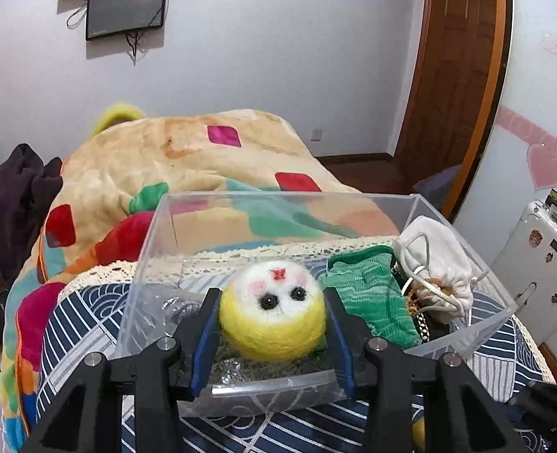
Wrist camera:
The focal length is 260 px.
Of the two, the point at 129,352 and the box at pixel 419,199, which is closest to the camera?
the point at 129,352
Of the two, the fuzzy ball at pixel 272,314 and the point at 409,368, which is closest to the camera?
the point at 409,368
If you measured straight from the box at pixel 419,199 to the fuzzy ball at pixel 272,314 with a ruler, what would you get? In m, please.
0.221 m
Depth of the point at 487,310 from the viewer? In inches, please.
8.0 in
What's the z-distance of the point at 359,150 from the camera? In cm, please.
208.1 cm
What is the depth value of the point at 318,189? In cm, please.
53.4 cm
